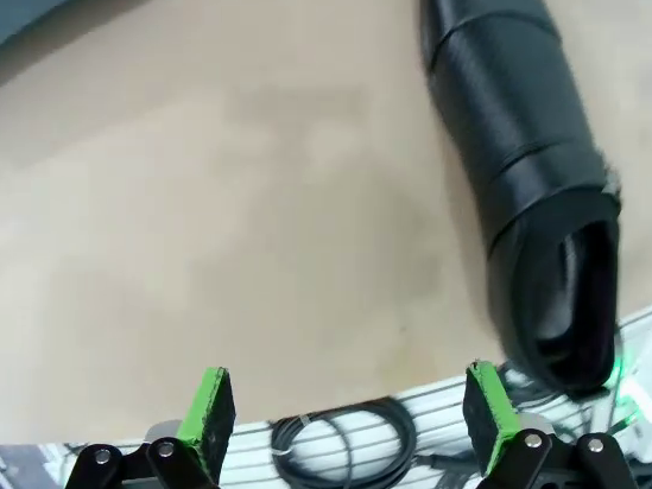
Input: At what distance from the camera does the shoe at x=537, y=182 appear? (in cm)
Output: 17.1
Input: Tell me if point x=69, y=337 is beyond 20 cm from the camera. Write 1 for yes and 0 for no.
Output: 1
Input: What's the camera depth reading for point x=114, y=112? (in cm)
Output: 24.2
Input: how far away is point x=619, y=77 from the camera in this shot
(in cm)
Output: 22.7
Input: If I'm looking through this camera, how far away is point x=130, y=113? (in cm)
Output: 24.3
